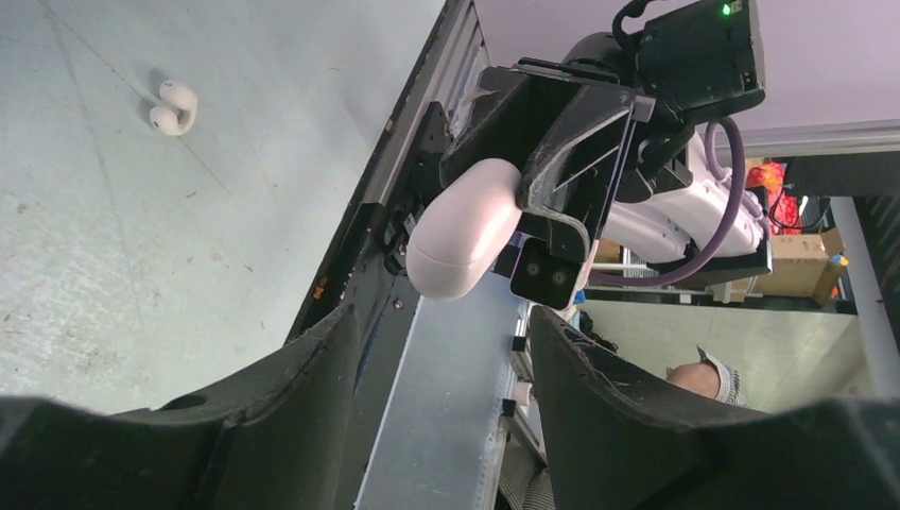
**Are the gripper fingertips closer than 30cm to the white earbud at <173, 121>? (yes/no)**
Yes.

